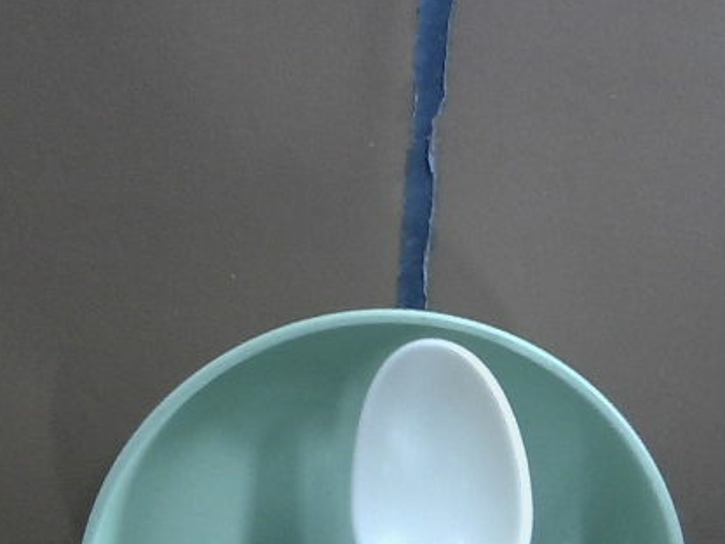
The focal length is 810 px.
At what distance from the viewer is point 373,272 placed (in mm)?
228

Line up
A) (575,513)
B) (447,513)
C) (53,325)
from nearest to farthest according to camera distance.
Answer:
(447,513)
(575,513)
(53,325)

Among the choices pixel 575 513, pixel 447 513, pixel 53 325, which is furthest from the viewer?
pixel 53 325

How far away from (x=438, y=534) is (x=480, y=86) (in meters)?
0.123

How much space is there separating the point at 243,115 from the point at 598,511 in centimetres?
13.9

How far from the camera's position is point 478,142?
0.225 meters

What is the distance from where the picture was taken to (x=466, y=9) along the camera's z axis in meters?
0.221

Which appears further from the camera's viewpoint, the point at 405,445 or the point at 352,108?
the point at 352,108

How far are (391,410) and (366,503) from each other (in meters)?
0.019

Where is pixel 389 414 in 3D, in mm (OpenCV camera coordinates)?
(6, 30, 170)

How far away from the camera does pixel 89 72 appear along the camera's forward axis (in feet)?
0.723

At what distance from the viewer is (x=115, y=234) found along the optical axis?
0.225m

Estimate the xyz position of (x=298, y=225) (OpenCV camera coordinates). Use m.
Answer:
(-0.018, -0.013, 0.226)

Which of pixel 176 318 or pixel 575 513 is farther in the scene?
pixel 176 318

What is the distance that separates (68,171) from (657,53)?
16.6cm

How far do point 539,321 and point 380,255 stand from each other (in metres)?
0.049

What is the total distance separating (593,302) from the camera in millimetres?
231

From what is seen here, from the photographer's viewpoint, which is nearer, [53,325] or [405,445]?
[405,445]

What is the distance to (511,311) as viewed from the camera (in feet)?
0.756

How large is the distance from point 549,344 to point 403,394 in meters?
0.076

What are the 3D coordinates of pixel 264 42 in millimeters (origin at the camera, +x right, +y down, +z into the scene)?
(-27, -62, 221)

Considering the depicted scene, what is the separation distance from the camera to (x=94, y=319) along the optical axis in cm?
22.8

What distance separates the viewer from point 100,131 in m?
0.222
